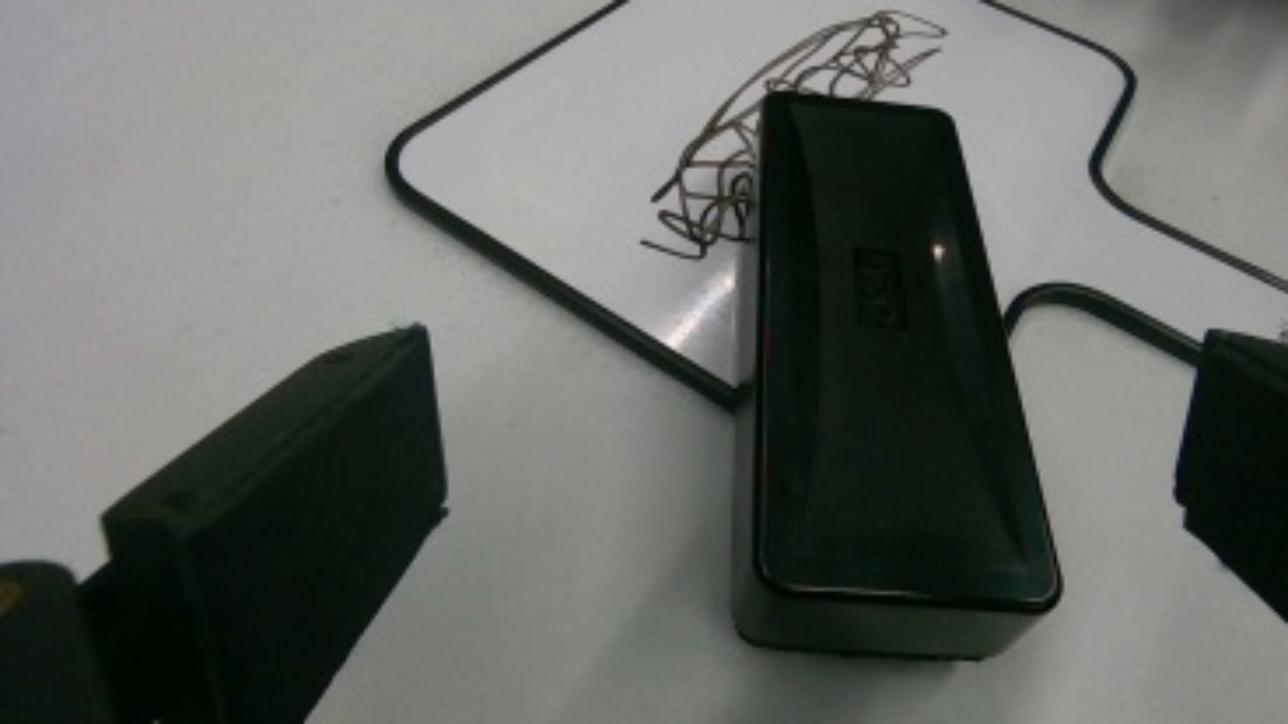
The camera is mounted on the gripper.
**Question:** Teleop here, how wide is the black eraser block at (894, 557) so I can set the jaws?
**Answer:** Maybe 5.1 centimeters.

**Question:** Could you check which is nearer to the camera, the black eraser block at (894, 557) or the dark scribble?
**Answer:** Pretty sure it's the black eraser block.

